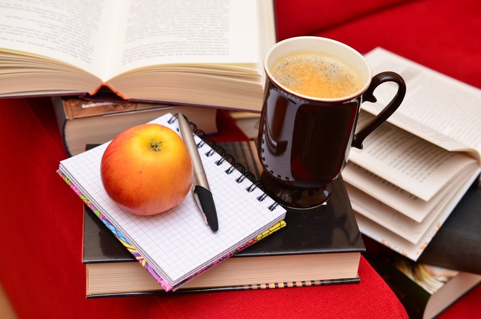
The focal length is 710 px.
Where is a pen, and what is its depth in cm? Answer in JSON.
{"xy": [199, 177], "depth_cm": 57.7}
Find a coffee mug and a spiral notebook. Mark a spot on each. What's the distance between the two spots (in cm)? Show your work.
Coffee mug: pixel (315, 115), depth ≈ 52.6 cm
Spiral notebook: pixel (181, 223), depth ≈ 54.4 cm
Offset across the image ≈ 13.0 cm
Depth offset = 54.4 - 52.6 = 1.8 cm
Total distance = √(offset across the image² + depth offset²) = √(13.0² + 1.8²) = 13.1 cm
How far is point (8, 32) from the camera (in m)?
0.65
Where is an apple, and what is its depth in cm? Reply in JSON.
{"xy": [147, 169], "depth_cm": 52.0}
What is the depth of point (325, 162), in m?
0.56
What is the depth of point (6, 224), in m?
0.69
